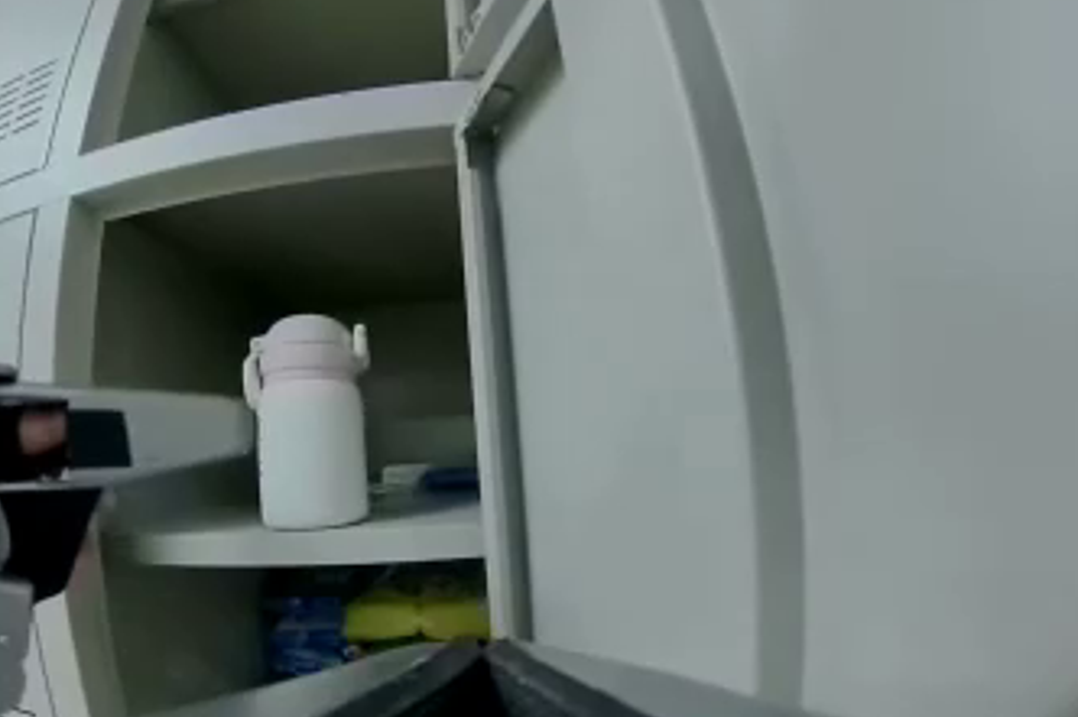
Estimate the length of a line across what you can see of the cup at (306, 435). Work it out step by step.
True span ≈ 13.2 cm
Edges: (306, 316), (306, 530)
Apparent span = 530 − 316 = 214 px
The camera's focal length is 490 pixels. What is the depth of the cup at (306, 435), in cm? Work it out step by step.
Depth = focal length × true span ÷ apparent span = 490 × 13.2 ÷ 214 = 30.2 cm
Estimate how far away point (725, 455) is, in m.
0.10
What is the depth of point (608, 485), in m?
0.15
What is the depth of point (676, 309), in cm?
10.9
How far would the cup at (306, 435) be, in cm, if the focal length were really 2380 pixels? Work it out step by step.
Depth = focal length × true span ÷ apparent span = 2380 × 13.2 ÷ 214 = 146.8 cm
